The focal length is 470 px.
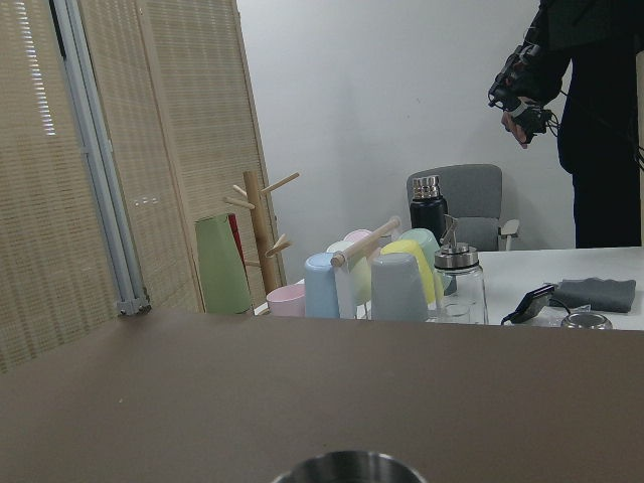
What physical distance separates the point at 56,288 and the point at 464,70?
6.358ft

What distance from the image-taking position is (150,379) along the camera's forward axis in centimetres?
48.7

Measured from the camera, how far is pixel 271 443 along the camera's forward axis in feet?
1.14

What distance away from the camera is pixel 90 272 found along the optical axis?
1217 millimetres

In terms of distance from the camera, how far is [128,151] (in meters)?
1.33

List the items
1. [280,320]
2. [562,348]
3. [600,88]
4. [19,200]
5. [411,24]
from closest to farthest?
[562,348], [280,320], [19,200], [600,88], [411,24]

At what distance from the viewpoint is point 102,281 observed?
1.24 m

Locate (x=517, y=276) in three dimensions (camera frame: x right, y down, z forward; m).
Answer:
(0.392, 0.065, 0.941)

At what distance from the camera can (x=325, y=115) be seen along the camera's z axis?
101.31 inches

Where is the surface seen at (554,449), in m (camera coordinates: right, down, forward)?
(0.146, 0.129, 0.294)

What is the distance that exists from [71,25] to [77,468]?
1.839 feet

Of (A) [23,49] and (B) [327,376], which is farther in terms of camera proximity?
(A) [23,49]

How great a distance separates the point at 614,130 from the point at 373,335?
1012 mm

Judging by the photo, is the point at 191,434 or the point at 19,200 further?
the point at 19,200

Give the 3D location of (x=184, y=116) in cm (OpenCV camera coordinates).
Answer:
(-48.0, -44.6, 163.0)

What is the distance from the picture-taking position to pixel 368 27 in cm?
235.5

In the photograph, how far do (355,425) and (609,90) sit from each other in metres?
1.17

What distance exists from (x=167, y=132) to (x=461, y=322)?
131.2cm

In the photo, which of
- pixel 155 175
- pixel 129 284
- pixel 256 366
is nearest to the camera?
pixel 256 366

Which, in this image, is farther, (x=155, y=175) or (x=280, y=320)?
(x=155, y=175)

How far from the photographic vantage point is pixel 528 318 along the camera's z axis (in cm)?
71.8

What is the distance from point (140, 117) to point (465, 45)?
1541 mm

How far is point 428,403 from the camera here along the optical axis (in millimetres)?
367
